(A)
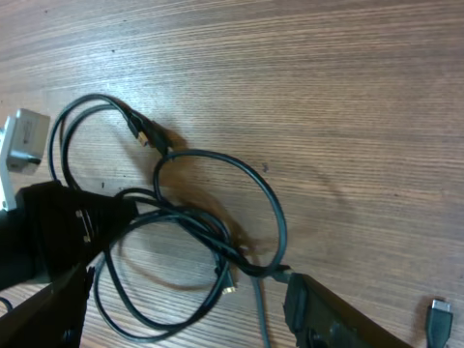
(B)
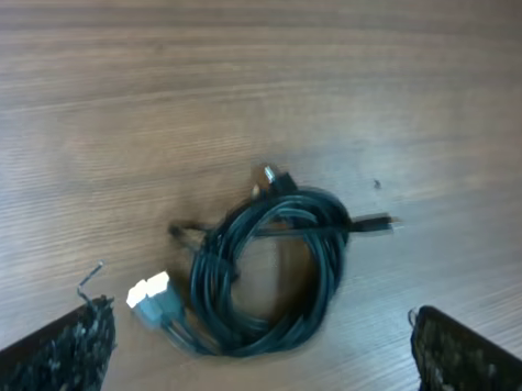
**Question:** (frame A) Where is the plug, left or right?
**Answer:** Right

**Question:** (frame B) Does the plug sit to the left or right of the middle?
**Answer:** Left

